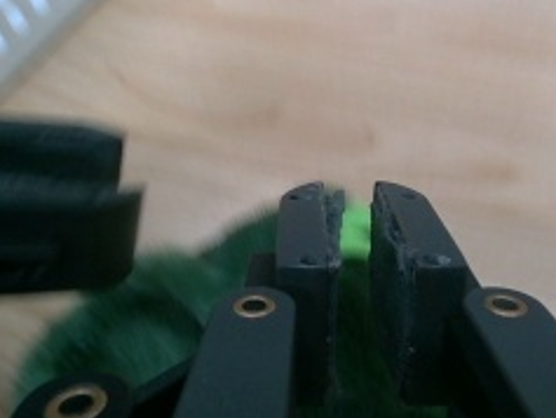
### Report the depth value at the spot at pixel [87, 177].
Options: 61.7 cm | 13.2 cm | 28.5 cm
13.2 cm

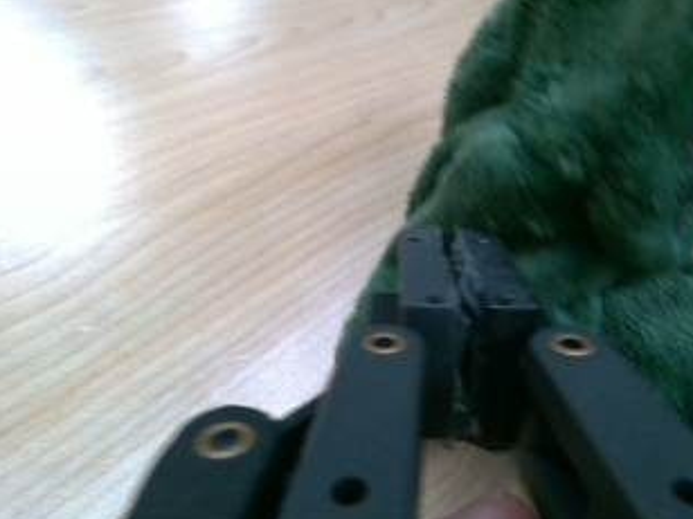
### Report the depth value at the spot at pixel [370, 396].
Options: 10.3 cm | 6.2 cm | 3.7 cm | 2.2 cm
6.2 cm

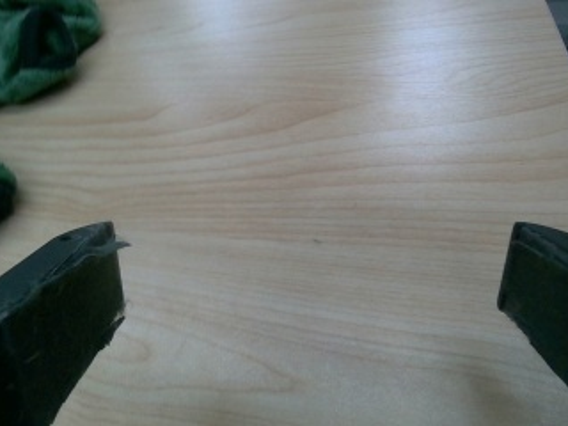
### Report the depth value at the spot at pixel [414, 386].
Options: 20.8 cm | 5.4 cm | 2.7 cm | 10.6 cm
10.6 cm

